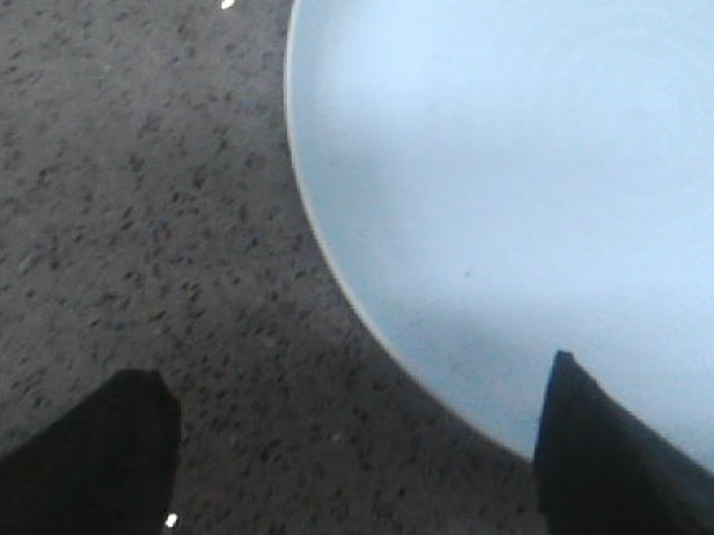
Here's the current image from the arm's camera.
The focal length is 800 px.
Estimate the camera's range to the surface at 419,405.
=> about 19 centimeters
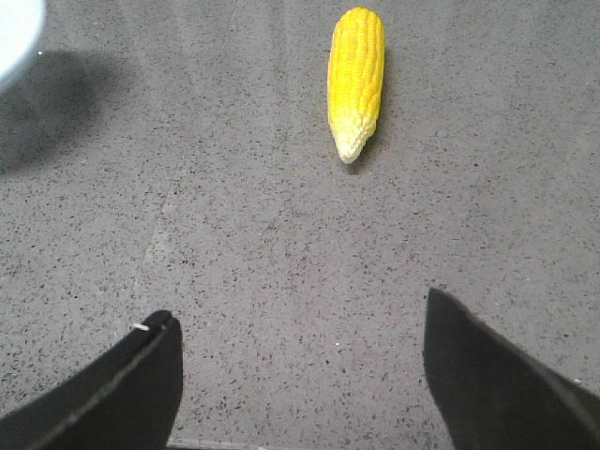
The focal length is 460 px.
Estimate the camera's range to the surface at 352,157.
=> about 34 centimeters
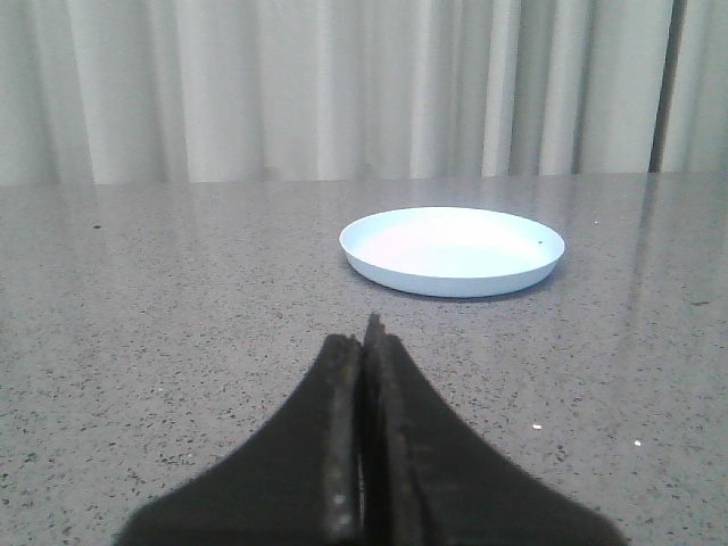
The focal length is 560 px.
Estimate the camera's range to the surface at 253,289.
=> about 42 centimeters
